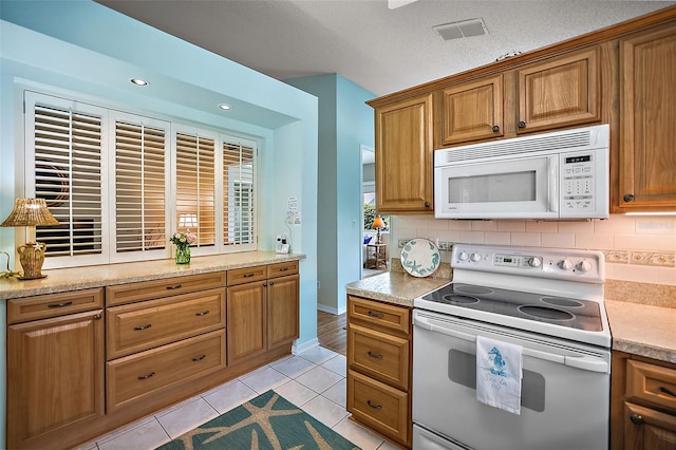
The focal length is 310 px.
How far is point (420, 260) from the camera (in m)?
2.24
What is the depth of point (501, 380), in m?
1.38
